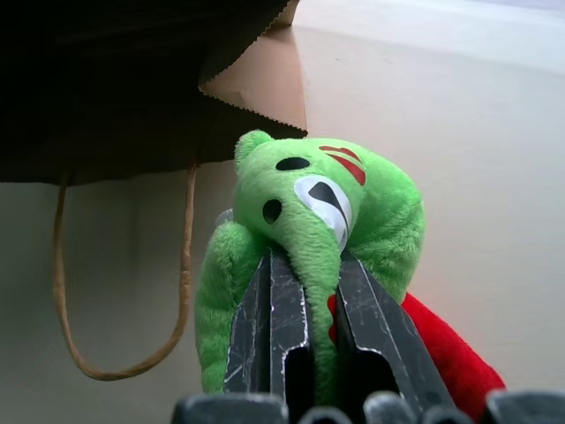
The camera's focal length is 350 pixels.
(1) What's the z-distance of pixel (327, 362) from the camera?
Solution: 64 mm
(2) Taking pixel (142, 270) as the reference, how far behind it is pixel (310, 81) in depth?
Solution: 58 mm
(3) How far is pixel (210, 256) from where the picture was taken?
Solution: 96 mm
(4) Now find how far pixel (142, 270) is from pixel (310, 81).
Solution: 166 mm
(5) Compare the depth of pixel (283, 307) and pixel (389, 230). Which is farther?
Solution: pixel (389, 230)
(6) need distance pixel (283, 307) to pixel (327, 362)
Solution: 13 mm
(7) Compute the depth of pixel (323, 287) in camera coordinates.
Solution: 68 mm
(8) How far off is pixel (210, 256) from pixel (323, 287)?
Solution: 39 mm
